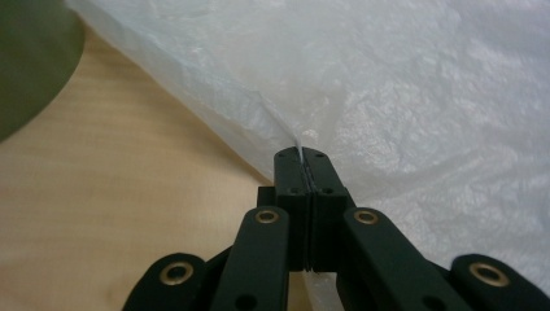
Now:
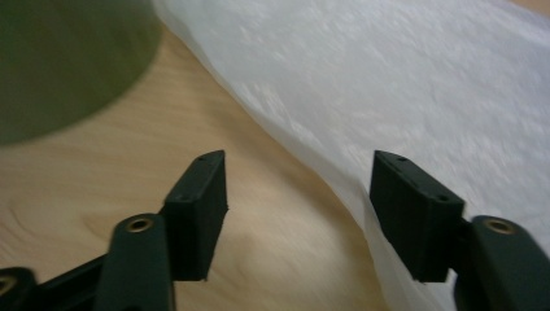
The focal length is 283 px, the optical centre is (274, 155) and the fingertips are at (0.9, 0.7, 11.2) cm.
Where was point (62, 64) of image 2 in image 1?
out of view
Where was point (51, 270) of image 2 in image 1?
out of view
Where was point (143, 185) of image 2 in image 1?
[54, 224]
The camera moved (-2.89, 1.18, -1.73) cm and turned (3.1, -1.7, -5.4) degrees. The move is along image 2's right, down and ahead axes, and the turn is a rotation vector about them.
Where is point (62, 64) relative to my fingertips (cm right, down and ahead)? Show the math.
In image 1: out of view, so can't triangulate
Depth by eye ≈ 14.9 cm
Right of the camera = (x − centre x) × depth / focal length = (62 − 274) × 14.9 / 283 = -11.2 cm
Down from the camera = (y − centre y) × depth / focal length = (64 − 155) × 14.9 / 283 = -4.8 cm
From the fingertips = (right, down, depth) − fingertips = (-11.2, -4.8, 14.9) − (0.9, 0.7, 11.2) = (-12.1, -5.5, 3.7) cm
Would closing now pinch that exact spot? no
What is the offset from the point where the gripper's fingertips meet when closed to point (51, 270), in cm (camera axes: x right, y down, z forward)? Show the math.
In image 1: out of view, so can't triangulate
Depth by eye ≈ 11.7 cm
Right of the camera = (x − centre x) × depth / focal length = (51 − 274) × 11.7 / 283 = -9.2 cm
Down from the camera = (y − centre y) × depth / focal length = (270 − 155) × 11.7 / 283 = 4.8 cm
From the fingertips = (right, down, depth) − fingertips = (-9.2, 4.8, 11.7) − (0.9, 0.7, 11.2) = (-10.1, 4.1, 0.5) cm
Would closing now pinch that exact spot? no
